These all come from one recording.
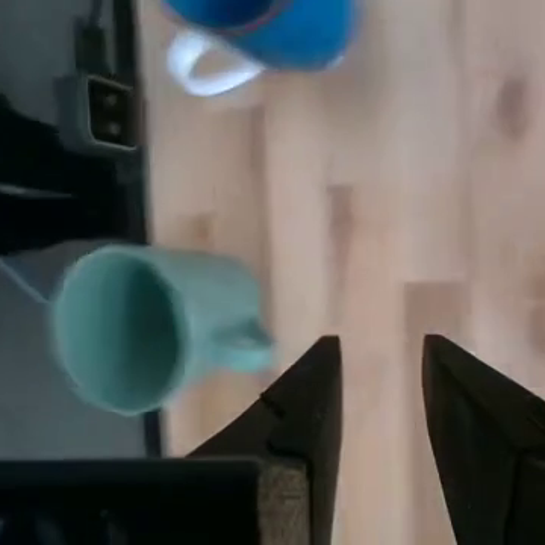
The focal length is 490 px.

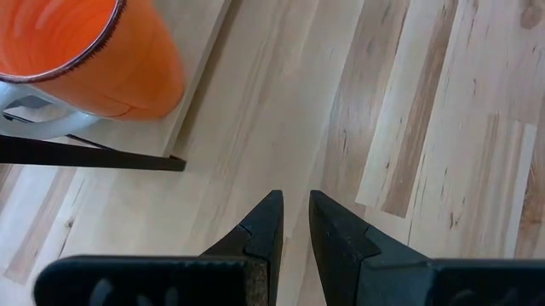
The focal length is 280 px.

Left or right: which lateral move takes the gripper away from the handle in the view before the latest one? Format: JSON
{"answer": "right"}
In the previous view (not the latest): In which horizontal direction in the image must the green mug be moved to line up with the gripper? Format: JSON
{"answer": "right"}
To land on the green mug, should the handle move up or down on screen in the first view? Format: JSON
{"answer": "down"}
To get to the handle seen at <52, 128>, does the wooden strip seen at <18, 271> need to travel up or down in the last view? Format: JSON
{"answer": "up"}
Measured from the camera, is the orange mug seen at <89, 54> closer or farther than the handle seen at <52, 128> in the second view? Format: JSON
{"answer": "closer"}
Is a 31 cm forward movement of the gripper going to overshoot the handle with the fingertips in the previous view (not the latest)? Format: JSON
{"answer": true}
